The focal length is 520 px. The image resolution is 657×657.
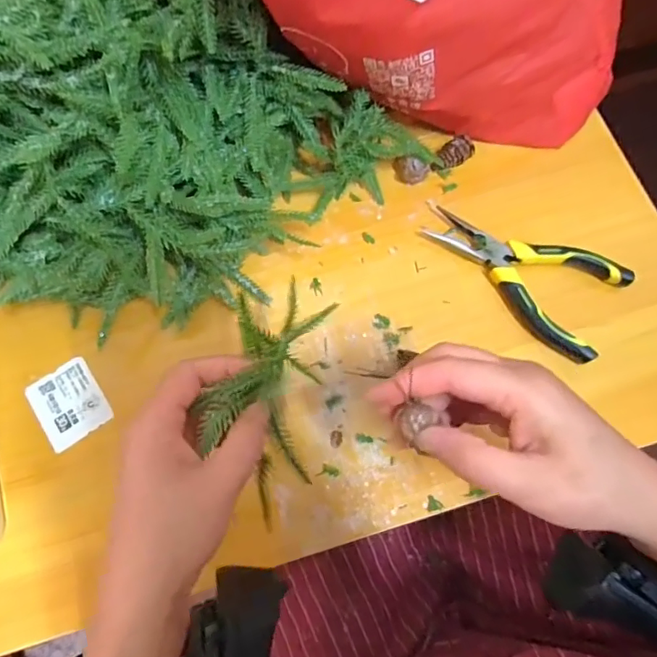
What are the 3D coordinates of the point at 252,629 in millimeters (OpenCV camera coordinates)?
(-39, 153, 265)

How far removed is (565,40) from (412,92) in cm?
11.9

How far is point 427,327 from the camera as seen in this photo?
1.356 feet

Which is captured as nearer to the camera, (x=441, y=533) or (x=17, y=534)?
(x=17, y=534)

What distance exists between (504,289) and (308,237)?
0.533 ft

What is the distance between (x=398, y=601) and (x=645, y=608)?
18.3 cm

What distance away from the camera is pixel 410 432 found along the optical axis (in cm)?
24.6

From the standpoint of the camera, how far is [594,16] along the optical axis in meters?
0.396

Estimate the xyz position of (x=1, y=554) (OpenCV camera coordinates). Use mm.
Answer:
(-227, 157, 357)

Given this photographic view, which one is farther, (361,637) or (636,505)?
(361,637)

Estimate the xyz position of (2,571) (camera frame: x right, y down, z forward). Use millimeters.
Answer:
(-224, 167, 354)

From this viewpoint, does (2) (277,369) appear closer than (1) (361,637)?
Yes

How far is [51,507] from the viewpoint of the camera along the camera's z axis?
37.1 centimetres

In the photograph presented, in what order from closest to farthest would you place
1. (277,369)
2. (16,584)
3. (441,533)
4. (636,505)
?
(636,505), (277,369), (16,584), (441,533)

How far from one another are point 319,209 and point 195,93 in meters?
0.130

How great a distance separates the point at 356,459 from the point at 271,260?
0.563 feet

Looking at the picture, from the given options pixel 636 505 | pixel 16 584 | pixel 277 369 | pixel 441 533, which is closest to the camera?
pixel 636 505

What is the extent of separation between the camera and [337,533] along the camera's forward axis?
35.9 cm

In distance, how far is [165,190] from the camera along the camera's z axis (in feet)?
1.200

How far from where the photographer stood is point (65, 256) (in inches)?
14.47

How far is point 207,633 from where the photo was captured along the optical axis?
25.5 centimetres

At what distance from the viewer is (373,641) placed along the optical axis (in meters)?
0.381
